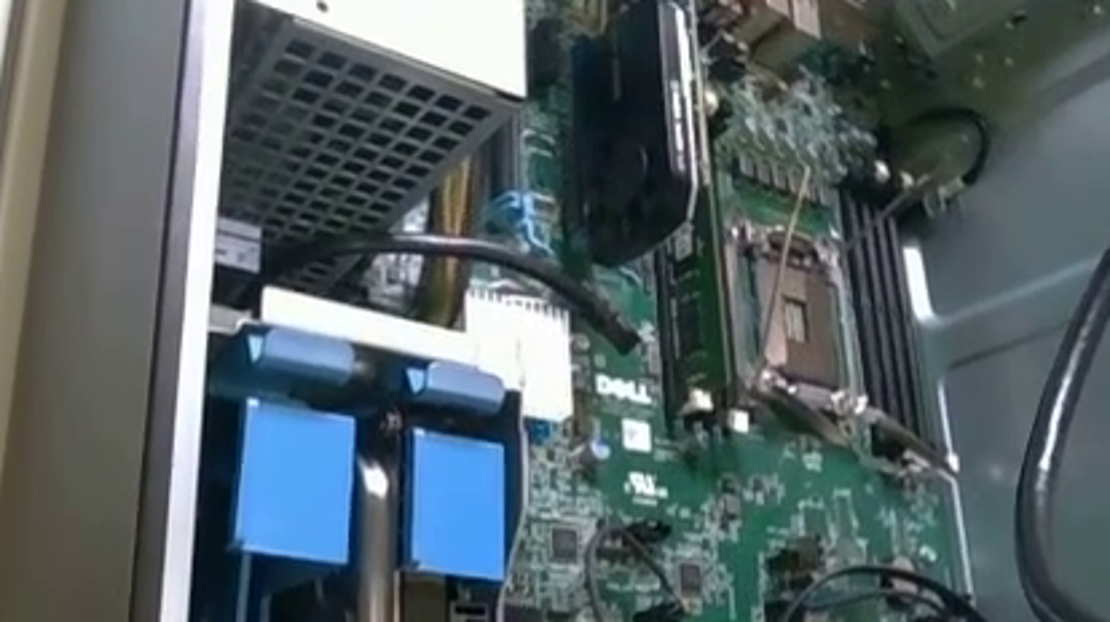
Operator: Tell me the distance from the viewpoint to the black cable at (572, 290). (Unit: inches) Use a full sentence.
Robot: In camera coordinates, the black cable at (572, 290) has a depth of 11.5 inches.
